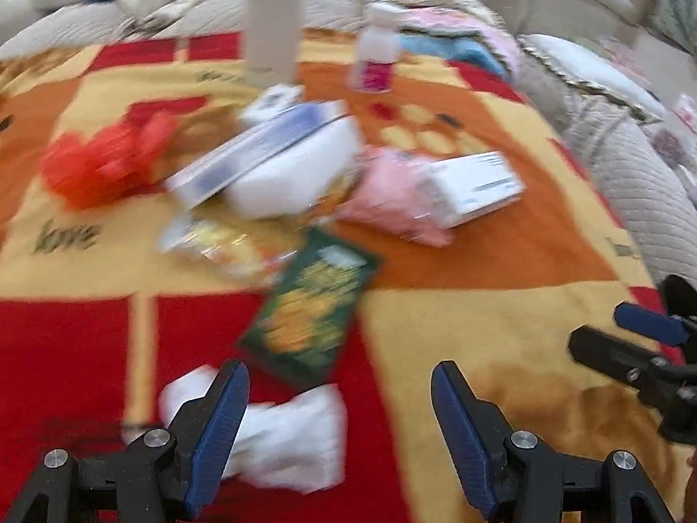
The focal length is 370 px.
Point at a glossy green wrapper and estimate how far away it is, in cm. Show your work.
Position in the image: (312, 305)
Opposite edges: (273, 286), (348, 330)
Span in the image = √((348 - 273)² + (330 - 286)²) = 87 px
Real span ≈ 4.8 cm
Distance from the camera = focal length × real span / span in the image = 370 × 4.8 / 87 = 20.4 cm
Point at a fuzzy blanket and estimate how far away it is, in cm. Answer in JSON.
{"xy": [463, 308], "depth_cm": 23.0}
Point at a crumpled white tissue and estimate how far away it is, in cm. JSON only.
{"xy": [285, 439], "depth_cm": 14.0}
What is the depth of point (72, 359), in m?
0.163
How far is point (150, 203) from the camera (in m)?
0.236
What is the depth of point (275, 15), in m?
0.283
